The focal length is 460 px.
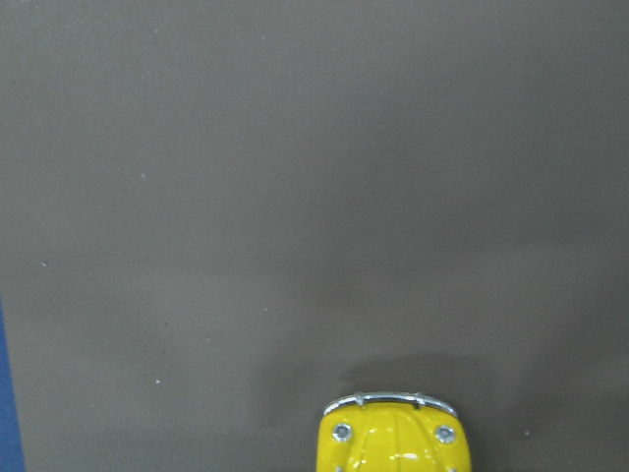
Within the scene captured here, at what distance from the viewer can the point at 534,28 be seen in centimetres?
14.6

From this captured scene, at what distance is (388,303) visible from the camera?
0.510 feet

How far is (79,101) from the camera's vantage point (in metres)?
0.152

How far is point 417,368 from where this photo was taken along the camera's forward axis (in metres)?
0.157

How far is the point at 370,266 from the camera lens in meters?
0.155

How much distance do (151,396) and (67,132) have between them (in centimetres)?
9.5

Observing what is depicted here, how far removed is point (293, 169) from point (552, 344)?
0.106 m

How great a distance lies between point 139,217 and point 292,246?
0.053 metres

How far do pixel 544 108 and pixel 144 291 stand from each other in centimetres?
14.7

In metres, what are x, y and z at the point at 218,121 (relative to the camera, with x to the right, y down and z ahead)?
(-0.032, -0.039, 0.151)

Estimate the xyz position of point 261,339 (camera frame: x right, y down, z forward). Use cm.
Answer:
(-1.8, 3.5, 15.8)

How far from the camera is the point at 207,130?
0.497ft

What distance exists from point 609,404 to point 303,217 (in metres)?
0.124

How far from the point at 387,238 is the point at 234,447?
0.092 metres

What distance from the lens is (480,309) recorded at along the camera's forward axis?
6.10 inches

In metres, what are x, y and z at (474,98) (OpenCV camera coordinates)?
(0.052, -0.045, 0.148)

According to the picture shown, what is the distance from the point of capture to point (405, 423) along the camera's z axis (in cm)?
14.2

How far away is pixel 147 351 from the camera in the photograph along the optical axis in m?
0.159
